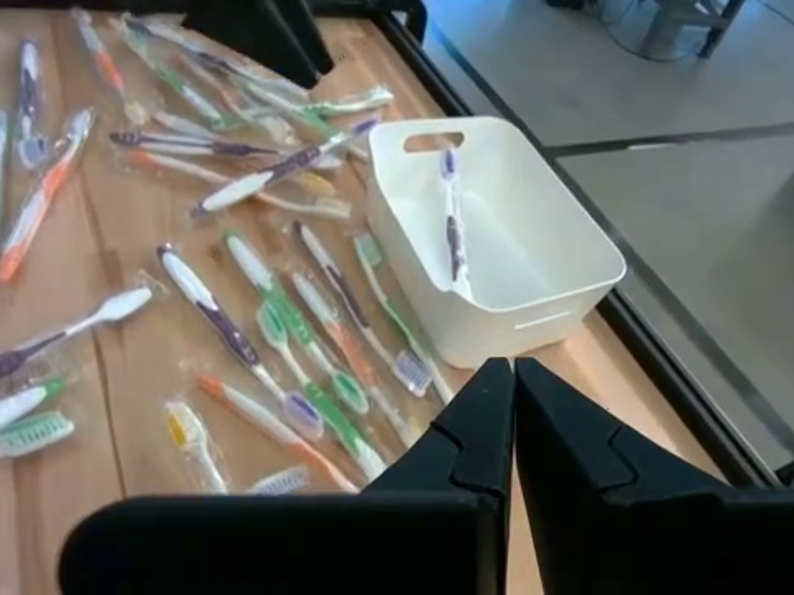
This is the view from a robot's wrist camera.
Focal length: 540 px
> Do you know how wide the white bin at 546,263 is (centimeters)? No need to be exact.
approximately 15 centimeters
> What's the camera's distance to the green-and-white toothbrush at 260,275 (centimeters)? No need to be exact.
approximately 38 centimeters
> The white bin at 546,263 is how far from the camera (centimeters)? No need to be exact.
approximately 45 centimeters
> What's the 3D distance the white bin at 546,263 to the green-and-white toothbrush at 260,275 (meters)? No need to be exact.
approximately 0.22 meters
